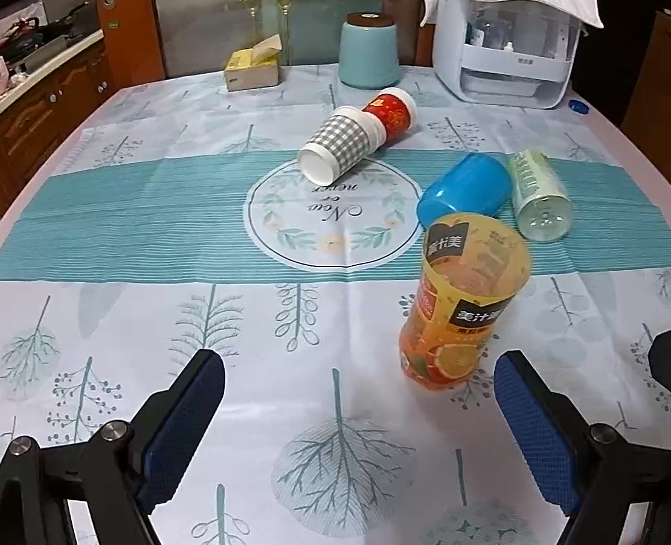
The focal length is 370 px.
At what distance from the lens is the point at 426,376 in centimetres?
25.5

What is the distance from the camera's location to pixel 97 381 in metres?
0.272

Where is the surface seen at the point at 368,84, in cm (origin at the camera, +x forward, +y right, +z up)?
(62.6, 5.8, 34.8)

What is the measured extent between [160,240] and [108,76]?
1913 millimetres

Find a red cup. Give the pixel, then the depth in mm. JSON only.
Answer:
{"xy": [391, 115], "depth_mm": 460}

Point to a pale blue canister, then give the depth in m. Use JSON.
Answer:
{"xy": [369, 49], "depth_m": 0.573}

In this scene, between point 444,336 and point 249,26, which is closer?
point 444,336

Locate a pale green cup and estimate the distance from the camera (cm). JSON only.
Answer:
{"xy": [539, 193], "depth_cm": 33.5}

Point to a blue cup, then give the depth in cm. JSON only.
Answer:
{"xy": [466, 197], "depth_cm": 33.9}

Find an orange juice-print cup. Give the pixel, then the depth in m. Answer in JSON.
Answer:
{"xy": [457, 300], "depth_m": 0.187}

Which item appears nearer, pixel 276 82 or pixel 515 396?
pixel 515 396

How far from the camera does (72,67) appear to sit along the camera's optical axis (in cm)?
127.0

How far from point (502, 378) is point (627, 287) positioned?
13.88 inches

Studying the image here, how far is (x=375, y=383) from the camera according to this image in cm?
27.8

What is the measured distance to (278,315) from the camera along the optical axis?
32.1 centimetres

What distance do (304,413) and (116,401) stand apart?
162 mm

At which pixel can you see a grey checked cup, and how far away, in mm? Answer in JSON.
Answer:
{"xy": [336, 146], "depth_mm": 403}

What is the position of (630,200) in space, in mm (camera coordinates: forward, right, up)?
(427, 447, 104)

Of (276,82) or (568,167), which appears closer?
(568,167)

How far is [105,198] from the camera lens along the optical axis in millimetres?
438

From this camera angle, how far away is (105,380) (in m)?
0.273

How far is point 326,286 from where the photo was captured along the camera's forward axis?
341 mm

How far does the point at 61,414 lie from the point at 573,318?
1.598 ft
